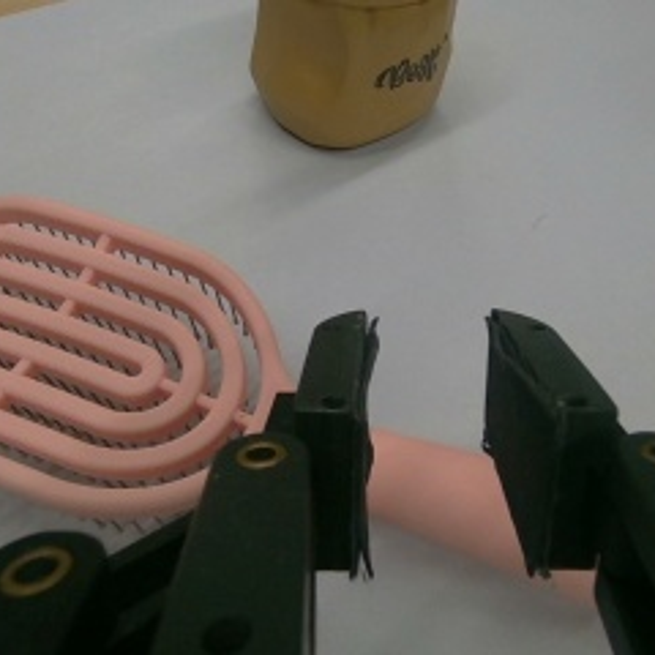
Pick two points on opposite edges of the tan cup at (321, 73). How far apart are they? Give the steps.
True size ~ 7.9 cm
Edges: (252, 73), (443, 73)
Size in the image = 443 - 252 = 191 px
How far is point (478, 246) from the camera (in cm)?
22.7
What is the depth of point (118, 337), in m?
0.15
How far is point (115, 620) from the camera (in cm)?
6.2
